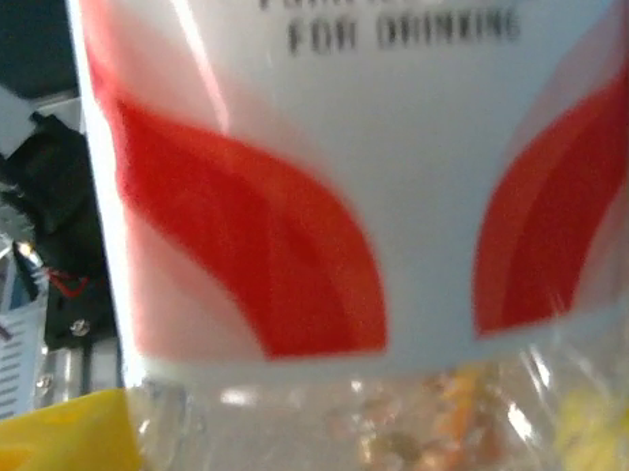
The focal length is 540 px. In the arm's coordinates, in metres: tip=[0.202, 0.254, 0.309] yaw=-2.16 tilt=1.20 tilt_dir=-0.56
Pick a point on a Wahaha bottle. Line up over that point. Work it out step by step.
Wahaha bottle: pixel (357, 106)
Going straight down, the gripper lands at: (350, 415)
Offset right in the image: about 0.005 m
Offset up in the image: about 0.014 m
Image right, in the arm's axes = (cos(yaw), sin(yaw)) = (cos(-2.16), sin(-2.16)) = (-0.556, -0.831)
Image up, in the arm's axes = (-sin(yaw), cos(yaw)) = (0.831, -0.556)
Move = offset right * image right + offset up * image up = 0.005 * (-0.556, -0.831) + 0.014 * (0.831, -0.556) = (0.009, -0.012) m
Goal = tip + move = (0.202, 0.254) + (0.009, -0.012) = (0.211, 0.242) m
Distance to move = sqrt(0.009^2 + (-0.012)^2) = 0.015 m
Lined up to begin with (within 0.02 m)? 0.015 < 0.02, so yes
